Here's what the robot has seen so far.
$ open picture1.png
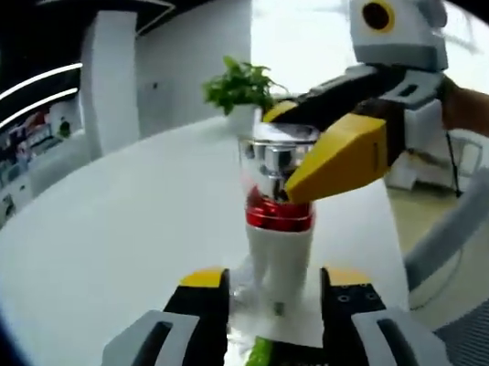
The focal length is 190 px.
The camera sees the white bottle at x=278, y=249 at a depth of 10 cm.
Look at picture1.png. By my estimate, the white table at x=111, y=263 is 22 cm from the camera.
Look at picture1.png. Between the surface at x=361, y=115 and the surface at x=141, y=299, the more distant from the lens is the surface at x=141, y=299.
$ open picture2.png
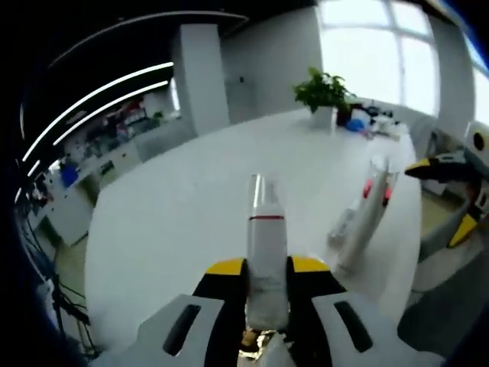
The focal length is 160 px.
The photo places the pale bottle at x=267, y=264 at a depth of 10 cm.
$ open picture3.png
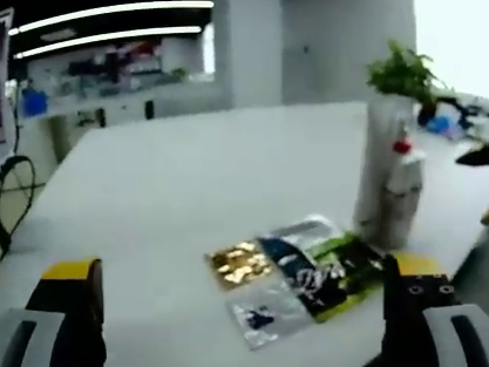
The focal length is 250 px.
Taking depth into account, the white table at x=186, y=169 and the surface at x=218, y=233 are 25 cm apart.
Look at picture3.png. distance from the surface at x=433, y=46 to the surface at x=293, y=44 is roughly 200 cm
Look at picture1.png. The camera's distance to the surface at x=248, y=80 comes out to 82 cm.
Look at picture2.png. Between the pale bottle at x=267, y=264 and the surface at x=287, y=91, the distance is 266 cm.
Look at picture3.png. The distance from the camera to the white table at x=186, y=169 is 54 cm.
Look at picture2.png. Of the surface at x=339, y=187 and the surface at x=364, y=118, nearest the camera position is the surface at x=339, y=187.
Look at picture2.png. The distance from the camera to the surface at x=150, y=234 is 32 cm.
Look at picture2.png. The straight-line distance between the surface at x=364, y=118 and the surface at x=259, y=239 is 95 cm.
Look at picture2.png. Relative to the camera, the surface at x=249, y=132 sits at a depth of 92 cm.
